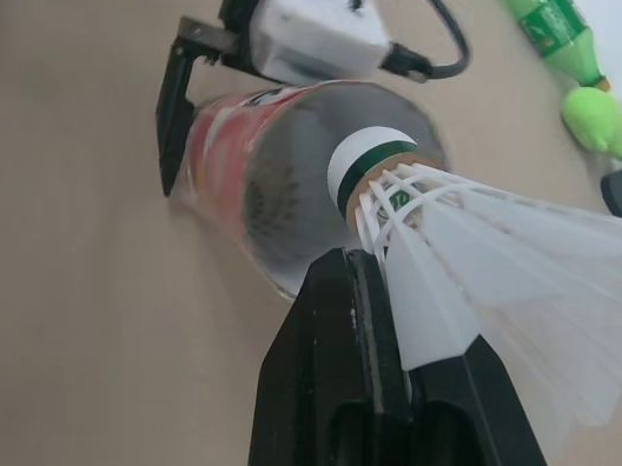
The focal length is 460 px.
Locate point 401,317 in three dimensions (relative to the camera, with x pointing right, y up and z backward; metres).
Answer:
(0.013, -0.012, -0.066)

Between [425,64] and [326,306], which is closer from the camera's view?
[326,306]

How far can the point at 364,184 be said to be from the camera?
0.098m

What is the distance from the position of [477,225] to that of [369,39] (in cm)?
10.8

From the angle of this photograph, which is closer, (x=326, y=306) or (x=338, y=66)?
(x=326, y=306)

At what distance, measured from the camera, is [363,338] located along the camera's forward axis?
63 millimetres

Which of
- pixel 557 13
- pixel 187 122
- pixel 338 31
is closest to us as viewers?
pixel 338 31

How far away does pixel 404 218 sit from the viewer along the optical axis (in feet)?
0.264

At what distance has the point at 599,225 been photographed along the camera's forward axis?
69mm

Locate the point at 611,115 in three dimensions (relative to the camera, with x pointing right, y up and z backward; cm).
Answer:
(35.2, 13.7, -52.3)

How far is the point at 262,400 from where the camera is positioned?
65 millimetres

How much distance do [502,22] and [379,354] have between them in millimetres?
589

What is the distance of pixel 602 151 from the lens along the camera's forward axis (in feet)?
1.735

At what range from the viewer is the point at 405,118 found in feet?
0.412

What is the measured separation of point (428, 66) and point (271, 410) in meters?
0.165

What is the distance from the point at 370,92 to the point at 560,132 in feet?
1.636

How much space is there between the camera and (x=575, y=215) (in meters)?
0.071

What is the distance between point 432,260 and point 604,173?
24.00 inches

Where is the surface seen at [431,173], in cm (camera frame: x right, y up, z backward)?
(2.3, 1.2, -8.9)

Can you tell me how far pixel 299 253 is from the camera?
13.1 cm

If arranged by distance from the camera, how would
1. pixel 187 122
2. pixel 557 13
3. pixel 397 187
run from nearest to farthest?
pixel 397 187, pixel 187 122, pixel 557 13

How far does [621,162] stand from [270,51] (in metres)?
0.587

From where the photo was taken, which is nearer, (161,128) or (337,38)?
(337,38)
